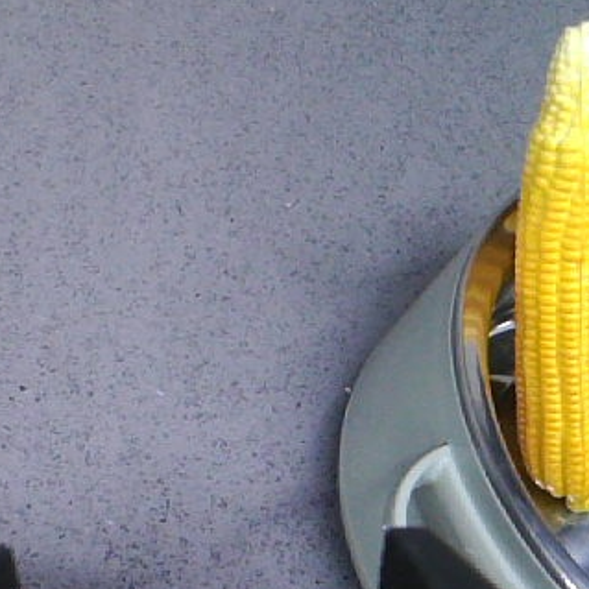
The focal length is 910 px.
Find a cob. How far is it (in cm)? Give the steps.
Location: (588, 349)
Endpoints: (586, 23), (586, 508)
Size in pixels = 508 − 23 = 485 px
Physical size ≈ 18.6 cm
Distance = focal length × physical size ÷ size in pixels = 910 × 18.6 ÷ 485 = 34.9 cm
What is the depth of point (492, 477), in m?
0.289
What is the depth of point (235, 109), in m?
0.545
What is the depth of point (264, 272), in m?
0.487
